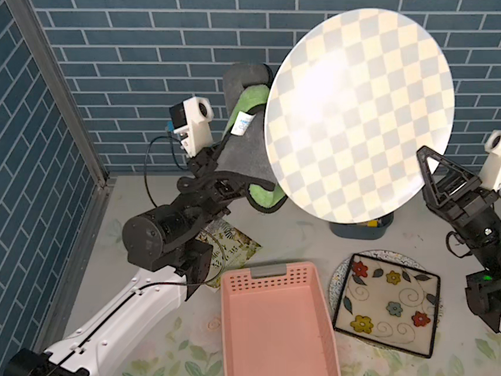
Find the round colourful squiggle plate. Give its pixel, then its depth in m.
(337, 282), 1.001 m
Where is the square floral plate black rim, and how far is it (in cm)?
(395, 306), 95.7 cm
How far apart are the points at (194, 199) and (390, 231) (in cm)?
67.8
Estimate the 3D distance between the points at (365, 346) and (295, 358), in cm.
15.0
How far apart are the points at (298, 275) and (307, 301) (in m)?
0.067
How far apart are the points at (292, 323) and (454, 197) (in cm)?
50.6
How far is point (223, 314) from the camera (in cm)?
86.7
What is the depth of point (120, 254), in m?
1.060
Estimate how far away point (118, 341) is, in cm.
47.5
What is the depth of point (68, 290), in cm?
102.3
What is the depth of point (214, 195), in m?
0.508
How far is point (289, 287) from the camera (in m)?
0.984
